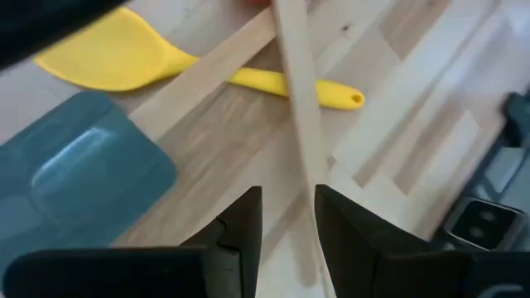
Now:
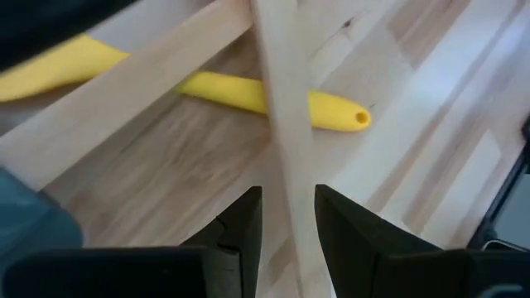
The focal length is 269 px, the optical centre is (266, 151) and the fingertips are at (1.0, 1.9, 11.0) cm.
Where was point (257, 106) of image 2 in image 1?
[280, 91]
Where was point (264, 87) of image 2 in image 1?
[285, 77]
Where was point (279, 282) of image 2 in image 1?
[295, 225]
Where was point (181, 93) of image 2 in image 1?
[229, 83]
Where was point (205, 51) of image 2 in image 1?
[245, 55]
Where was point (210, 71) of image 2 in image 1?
[249, 67]
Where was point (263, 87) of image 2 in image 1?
[285, 77]
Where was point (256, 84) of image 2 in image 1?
[279, 76]
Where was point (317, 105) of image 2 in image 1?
[323, 90]
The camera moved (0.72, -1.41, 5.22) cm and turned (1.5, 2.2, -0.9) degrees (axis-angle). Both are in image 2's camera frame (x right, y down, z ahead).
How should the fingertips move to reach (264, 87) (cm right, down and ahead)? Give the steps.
Match in image 1: (285, 77)
Lens distortion: small
Without the rotation = (285, 77) rotated by (-1.5, -2.2, 0.9) degrees = (276, 85)
Shift in x = 276 - 264 = 12 px
Pixels from centre = 276 - 266 = 10 px
Depth = (focal length * move right - pixels from centre * move ahead) / shift = (269 * 0.72 - 10 * 5.22) / 12 = (193.68 - 52.2) / 12 = 141.48 / 12 = 11.8 cm
Right of the camera = (x - centre x) * depth / focal length = (264 - 266) * 11.8 / 269 = -0.1 cm
Down from the camera = (y - centre y) * depth / focal length = (87 - 151) * 11.8 / 269 = -2.8 cm
From the fingertips = (right, down, depth) - fingertips = (-0.1, -2.8, 11.8) - (1.0, 1.9, 11.0) = (-1.1, -4.7, 0.8) cm
Would the fingertips close on that exact spot? no
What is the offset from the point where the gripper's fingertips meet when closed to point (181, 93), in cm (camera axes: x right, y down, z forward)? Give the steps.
Match in image 1: (229, 83)
Lens distortion: small
Without the rotation = (229, 83) rotated by (-1.5, -2.2, 0.9) degrees = (220, 89)
Shift in x = 220 - 181 = 39 px
Pixels from centre = 220 - 266 = -46 px
Depth = (focal length * move right - pixels from centre * move ahead) / shift = (269 * 0.72 - (-46) * 5.22) / 39 = (193.68 - (-240.12)) / 39 = 433.8 / 39 = 11.1 cm
Right of the camera = (x - centre x) * depth / focal length = (181 - 266) * 11.1 / 269 = -3.5 cm
Down from the camera = (y - centre y) * depth / focal length = (93 - 151) * 11.1 / 269 = -2.4 cm
From the fingertips = (right, down, depth) - fingertips = (-3.5, -2.4, 11.1) - (1.0, 1.9, 11.0) = (-4.5, -4.3, 0.1) cm
Would the fingertips close on that exact spot? no
